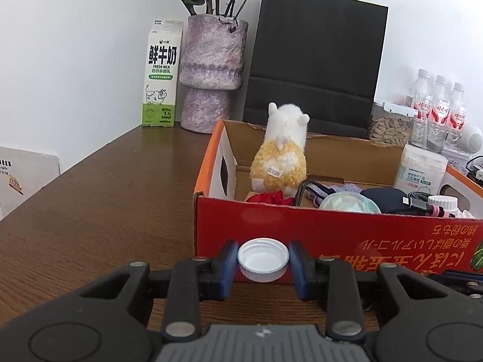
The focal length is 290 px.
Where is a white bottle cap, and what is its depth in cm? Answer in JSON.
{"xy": [264, 260], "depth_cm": 13.0}
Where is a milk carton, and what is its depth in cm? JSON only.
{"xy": [162, 74], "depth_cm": 53.5}
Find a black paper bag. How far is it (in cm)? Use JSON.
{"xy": [320, 62], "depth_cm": 51.0}
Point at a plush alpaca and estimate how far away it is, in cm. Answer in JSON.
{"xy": [280, 157], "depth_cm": 26.1}
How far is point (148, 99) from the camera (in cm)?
54.8
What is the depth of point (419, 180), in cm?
34.0
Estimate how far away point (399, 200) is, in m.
0.305
